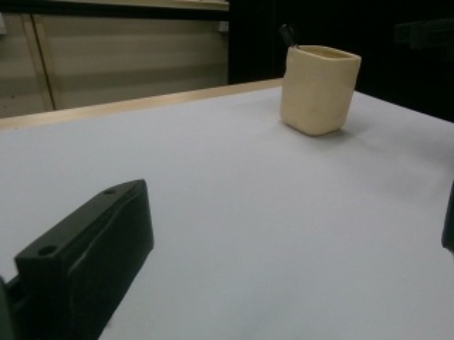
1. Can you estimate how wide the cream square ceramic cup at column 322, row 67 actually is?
9.8 centimetres
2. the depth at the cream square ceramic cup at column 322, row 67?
38.6 centimetres
